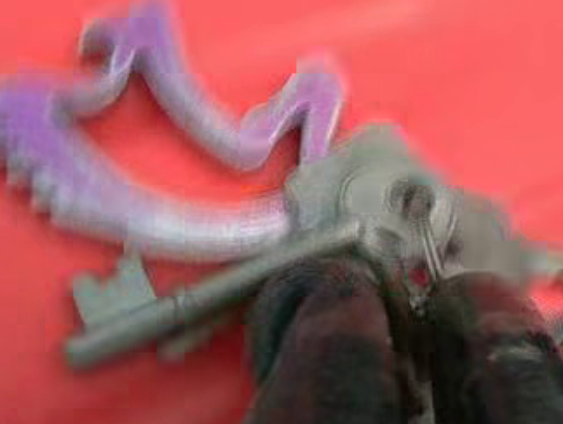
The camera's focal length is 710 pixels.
Estimate depth: the point at (258, 28). Report lengths in centimetres. Roughly is fine.
Answer: Approximately 13 centimeters.
Depth estimate for the point at (391, 56), please. Report lengths in centimetres. Roughly is fine.
Answer: Its depth is about 14 centimeters.
Find the distance between the point at (457, 213) and the camera. Report lengths in centimetres. Roughly is fine.
Answer: About 12 centimeters from the camera.
Is distance camera to the point at (88, 376) smaller than 20 centimeters? Yes or no?
Answer: yes
